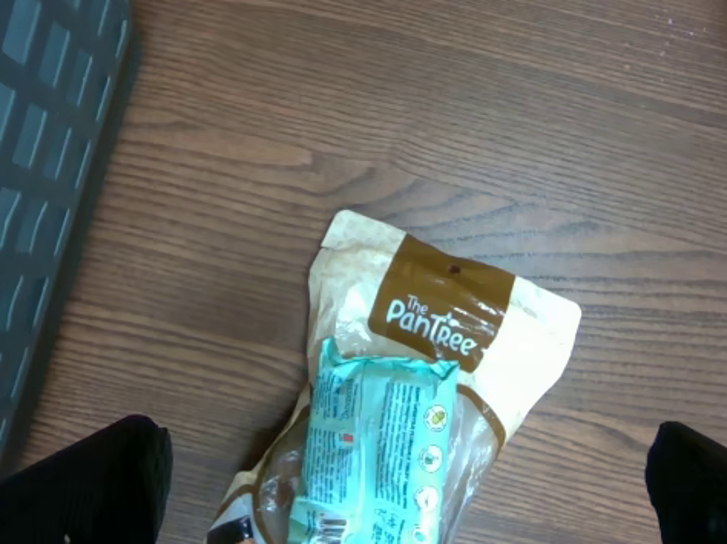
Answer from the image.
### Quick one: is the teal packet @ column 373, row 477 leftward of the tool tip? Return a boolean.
true

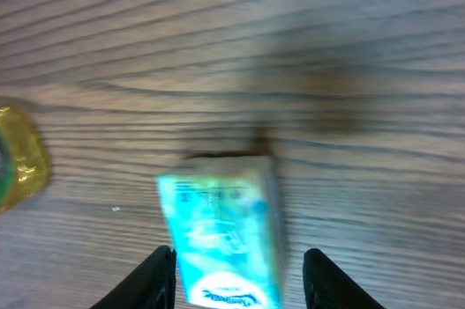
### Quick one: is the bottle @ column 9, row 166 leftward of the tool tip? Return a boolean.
true

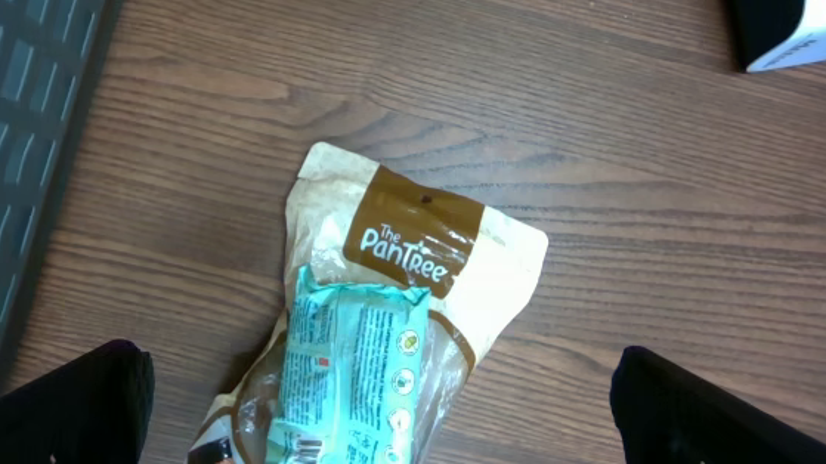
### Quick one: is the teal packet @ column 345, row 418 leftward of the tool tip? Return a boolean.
true

